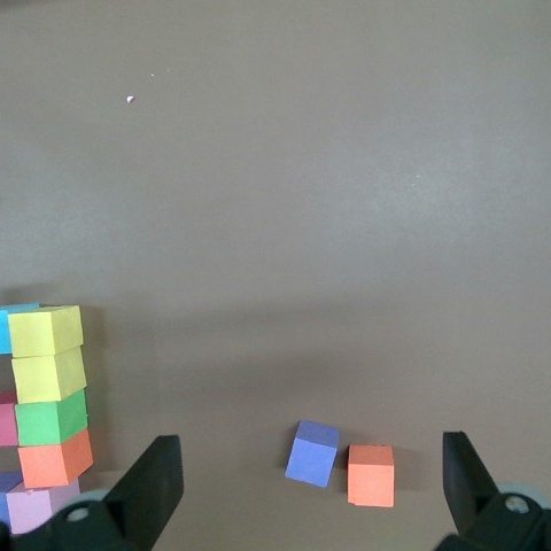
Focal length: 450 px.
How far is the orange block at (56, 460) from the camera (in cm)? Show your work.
True span ≈ 5.8 cm
Opposite edges: (52, 444), (63, 484)
Span in the image = √((63 − 52)² + (484 − 444)²) = 41 px
Depth = focal length × true span / span in the image = 450 × 5.8 / 41 = 63.7 cm
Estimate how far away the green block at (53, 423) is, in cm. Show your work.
True span ≈ 5.8 cm
Opposite edges: (48, 402), (58, 443)
Span in the image = √((58 − 48)² + (443 − 402)²) = 42 px
Depth = focal length × true span / span in the image = 450 × 5.8 / 42 = 62.1 cm
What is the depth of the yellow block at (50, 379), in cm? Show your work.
True span ≈ 6.2 cm
Opposite edges: (46, 356), (54, 401)
Span in the image = √((54 − 46)² + (401 − 356)²) = 46 px
Depth = focal length × true span / span in the image = 450 × 6.2 / 46 = 60.7 cm
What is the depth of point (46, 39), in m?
0.61
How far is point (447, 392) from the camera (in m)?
0.64
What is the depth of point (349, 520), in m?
0.66
